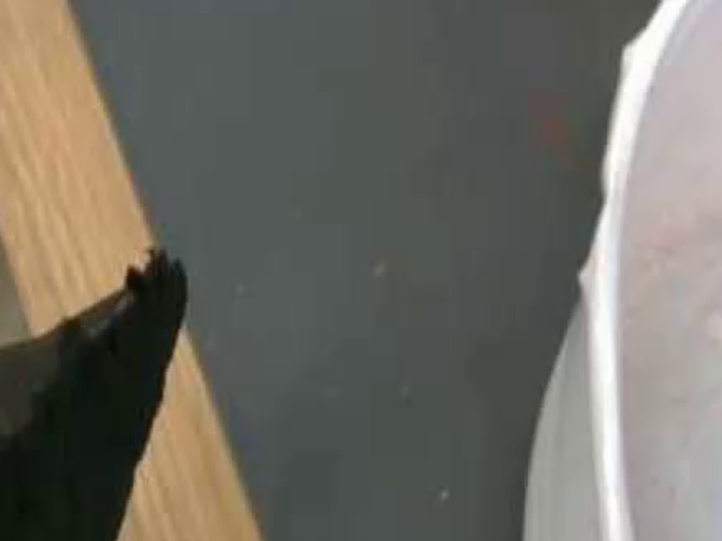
**the depth at the point at (71,46)? No need to be exact. Don't use digits.**
Twenty-four centimetres

**Q: distance between the point at (402,497) and the point at (397,199)? No need to be exact. Don't use digits.**
Seven centimetres

**Estimate the distance from the camera to the point at (314,531). No need to be exact. Don't use digits.**
Twenty centimetres

**please estimate depth for the point at (402,497)
No need to be exact. Don't use digits.**
Twenty-one centimetres

**Checking: how far is the point at (397,199) from my camera right now? No need to be exact. Don't use digits.**
Twenty-four centimetres

**Camera-to-point at (505,226) range? No need to be exact. Don't use digits.**
Twenty-four centimetres

